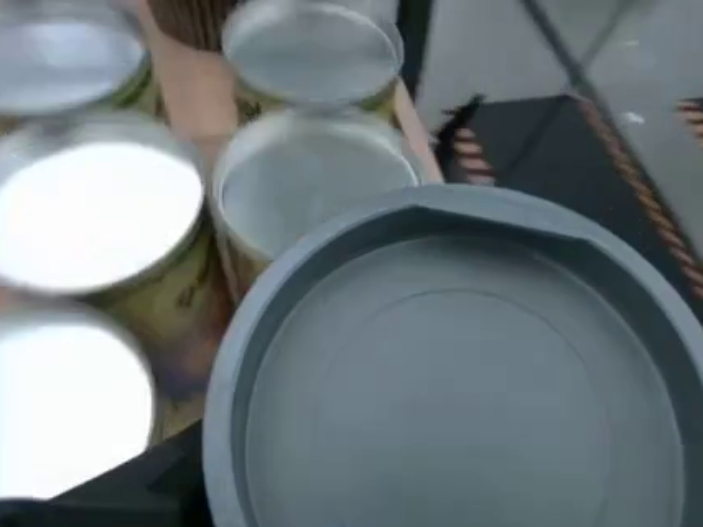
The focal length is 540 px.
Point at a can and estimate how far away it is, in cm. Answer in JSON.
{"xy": [311, 53], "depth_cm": 19.9}
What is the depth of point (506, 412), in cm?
7.8
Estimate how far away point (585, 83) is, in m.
1.823
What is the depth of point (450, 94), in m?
1.690
